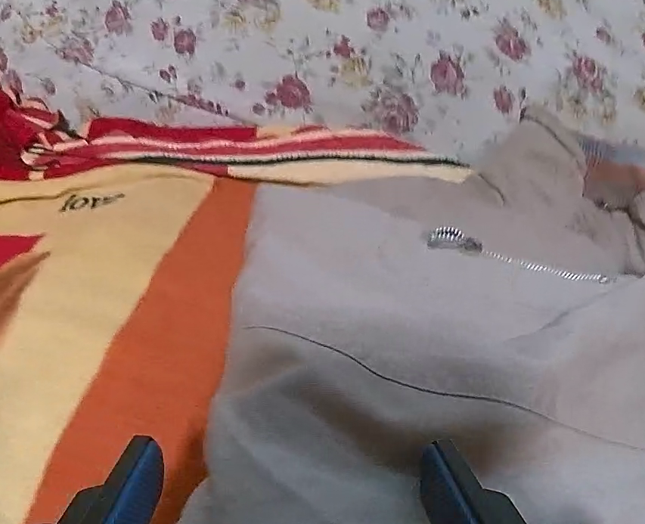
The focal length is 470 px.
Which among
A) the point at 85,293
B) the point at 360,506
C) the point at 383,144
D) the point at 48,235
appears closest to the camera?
the point at 360,506

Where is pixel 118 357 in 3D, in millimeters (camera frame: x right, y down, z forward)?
(-80, 36, 168)

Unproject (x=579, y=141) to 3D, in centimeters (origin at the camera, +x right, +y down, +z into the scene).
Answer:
(18.4, -9.3, 29.5)

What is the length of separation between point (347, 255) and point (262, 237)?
0.039m

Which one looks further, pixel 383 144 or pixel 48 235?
pixel 383 144

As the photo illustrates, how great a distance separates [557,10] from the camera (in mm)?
292

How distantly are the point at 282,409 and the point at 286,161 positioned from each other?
21.5cm

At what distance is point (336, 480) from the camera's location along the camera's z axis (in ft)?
0.351

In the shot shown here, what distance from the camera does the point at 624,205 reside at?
294 millimetres

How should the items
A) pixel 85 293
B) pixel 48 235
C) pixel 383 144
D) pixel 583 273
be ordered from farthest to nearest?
pixel 383 144
pixel 48 235
pixel 583 273
pixel 85 293

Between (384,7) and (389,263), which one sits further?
(384,7)

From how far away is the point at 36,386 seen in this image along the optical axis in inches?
5.92

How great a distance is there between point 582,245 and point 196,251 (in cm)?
21.7

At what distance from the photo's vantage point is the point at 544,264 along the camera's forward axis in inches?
8.72

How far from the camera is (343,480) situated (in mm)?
107

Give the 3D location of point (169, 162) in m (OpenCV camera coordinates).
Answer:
(-0.102, -0.069, 0.301)

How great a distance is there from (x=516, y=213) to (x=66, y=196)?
295mm

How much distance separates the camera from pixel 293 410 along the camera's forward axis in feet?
0.396

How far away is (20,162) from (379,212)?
0.266 m

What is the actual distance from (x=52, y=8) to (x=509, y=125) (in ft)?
1.271

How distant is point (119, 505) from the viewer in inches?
3.02

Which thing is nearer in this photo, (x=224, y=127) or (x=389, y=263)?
(x=389, y=263)

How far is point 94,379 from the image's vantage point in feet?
0.520
